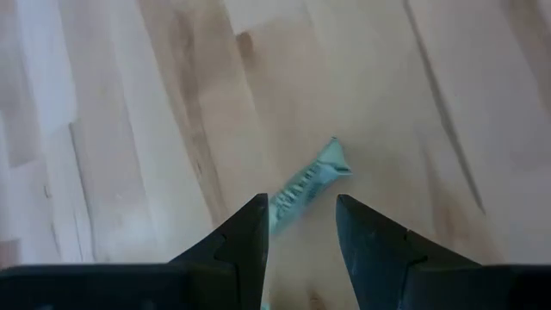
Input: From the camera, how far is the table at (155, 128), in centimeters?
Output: 17.4 cm.
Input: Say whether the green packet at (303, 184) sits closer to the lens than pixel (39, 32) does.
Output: Yes.
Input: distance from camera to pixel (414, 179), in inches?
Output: 4.9 in.
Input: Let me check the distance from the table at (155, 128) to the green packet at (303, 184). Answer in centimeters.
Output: 10.2 cm.
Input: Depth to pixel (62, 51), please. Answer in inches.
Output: 8.1 in.
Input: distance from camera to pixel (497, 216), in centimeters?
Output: 11.4 cm.
